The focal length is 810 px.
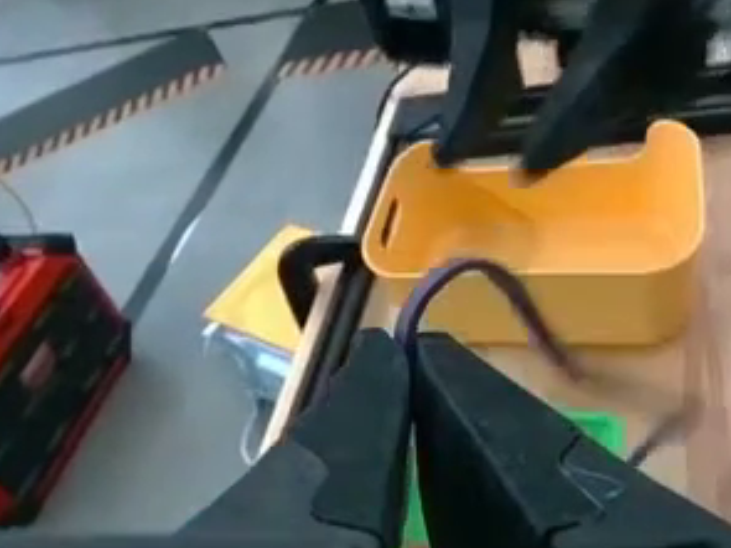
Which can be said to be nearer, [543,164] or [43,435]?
[543,164]

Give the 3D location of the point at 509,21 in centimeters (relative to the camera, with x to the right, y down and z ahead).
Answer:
(5.5, -9.7, 30.4)

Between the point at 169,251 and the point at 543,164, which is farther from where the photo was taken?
the point at 169,251

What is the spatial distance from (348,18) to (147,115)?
2.661 ft

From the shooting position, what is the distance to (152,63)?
10.269ft

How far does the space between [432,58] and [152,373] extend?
1.621 meters

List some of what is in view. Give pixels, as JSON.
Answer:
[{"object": "thin black rubber band", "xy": [462, 266]}]

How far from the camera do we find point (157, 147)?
2.633 meters

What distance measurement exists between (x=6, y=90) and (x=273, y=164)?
5.594 ft

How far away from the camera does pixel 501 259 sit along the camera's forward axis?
22.94 inches

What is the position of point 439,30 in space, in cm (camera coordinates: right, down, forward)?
(3.0, -10.1, 32.8)

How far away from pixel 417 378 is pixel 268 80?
2.763m

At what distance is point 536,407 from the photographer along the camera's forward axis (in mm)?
82

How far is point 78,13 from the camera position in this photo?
3795 mm

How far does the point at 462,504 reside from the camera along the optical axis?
8.0 cm

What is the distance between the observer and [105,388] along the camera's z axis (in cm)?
180.5

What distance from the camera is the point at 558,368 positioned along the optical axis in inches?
19.76

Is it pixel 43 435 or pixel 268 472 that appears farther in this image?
pixel 43 435
